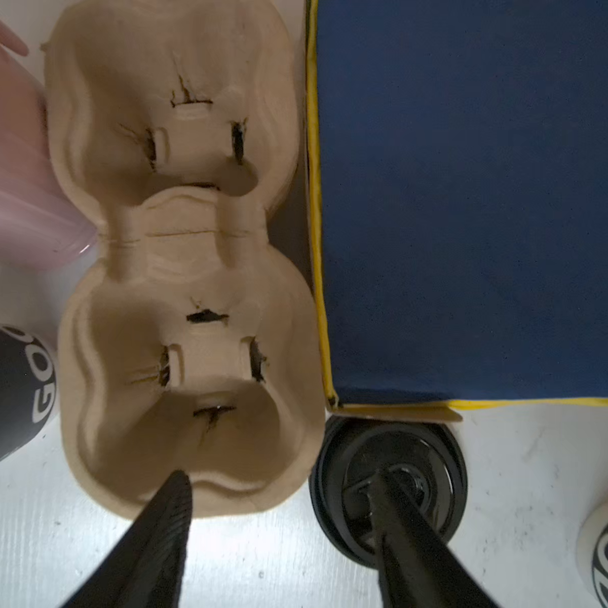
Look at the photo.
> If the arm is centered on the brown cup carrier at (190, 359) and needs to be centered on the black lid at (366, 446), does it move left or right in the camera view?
Right
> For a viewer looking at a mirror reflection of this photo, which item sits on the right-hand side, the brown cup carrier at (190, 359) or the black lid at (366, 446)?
The brown cup carrier
